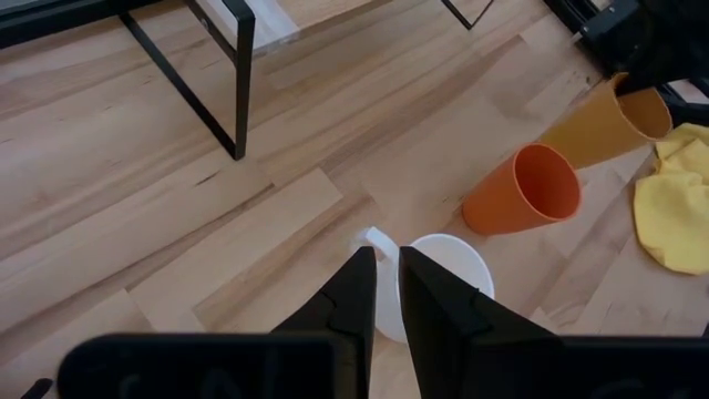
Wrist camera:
* **depth to the white mug located at x=456, y=260:** 29.4 centimeters
* **pixel x=411, y=87 z-depth:** 45.0 centimeters
* **farther from viewpoint pixel x=219, y=170 vs pixel x=602, y=206:** pixel x=602, y=206
* **pixel x=334, y=131 camera range:** 39.3 centimeters
